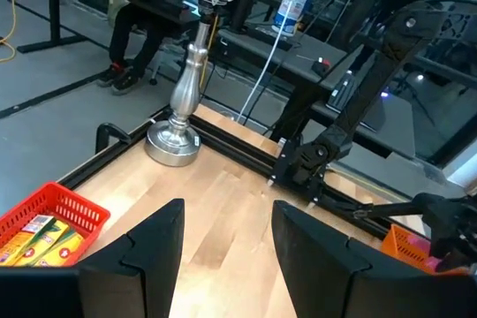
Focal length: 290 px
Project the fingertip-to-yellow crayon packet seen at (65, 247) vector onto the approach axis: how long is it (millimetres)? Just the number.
245
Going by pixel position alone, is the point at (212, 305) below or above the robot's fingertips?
below
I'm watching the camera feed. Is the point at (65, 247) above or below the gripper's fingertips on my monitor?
below
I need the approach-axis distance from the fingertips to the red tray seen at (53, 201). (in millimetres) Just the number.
306
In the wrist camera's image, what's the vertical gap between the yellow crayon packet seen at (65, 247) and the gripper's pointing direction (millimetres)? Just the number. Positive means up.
-200
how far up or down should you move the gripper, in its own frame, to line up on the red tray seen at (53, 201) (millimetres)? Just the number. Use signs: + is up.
-158
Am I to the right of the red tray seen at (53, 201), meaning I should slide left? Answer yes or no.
yes
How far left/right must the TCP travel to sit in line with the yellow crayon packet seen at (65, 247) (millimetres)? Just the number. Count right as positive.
-205
